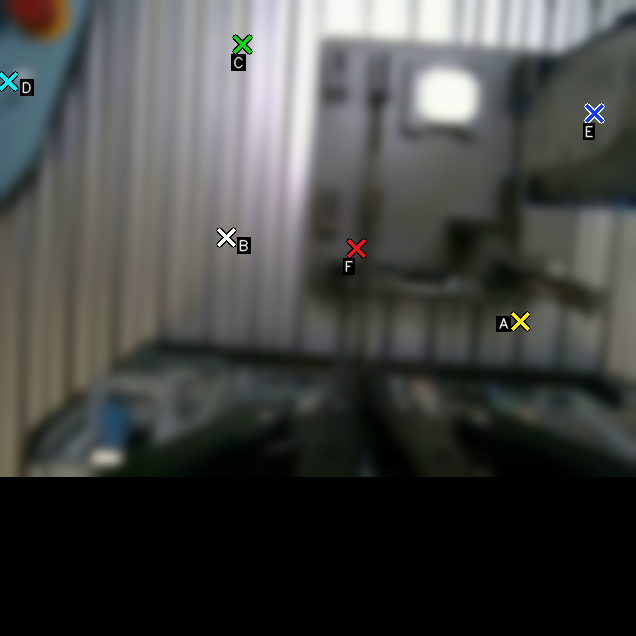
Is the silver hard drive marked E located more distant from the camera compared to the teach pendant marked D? No.
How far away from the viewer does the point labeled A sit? ~0.389 m.
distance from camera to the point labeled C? ~0.374 m.
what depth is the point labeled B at ~0.380 m.
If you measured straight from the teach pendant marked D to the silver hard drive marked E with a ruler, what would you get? ~0.415 m.
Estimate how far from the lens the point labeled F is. ~0.378 m.
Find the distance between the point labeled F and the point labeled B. ~0.111 m.
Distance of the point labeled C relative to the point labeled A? ~0.340 m.
